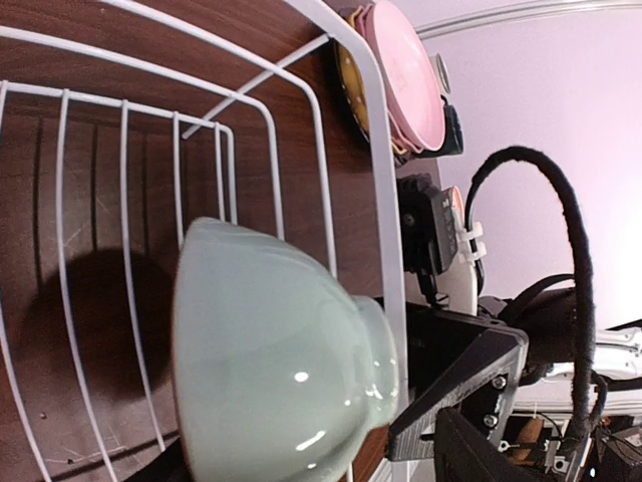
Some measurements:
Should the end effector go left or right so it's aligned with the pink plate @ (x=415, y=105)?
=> right
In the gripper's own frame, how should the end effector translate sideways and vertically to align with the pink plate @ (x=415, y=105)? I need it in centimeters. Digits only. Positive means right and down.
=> [11.0, -9.3]
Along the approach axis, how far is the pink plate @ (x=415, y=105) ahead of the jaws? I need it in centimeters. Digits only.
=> 39.6
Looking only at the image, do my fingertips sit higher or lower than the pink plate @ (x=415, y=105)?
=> lower
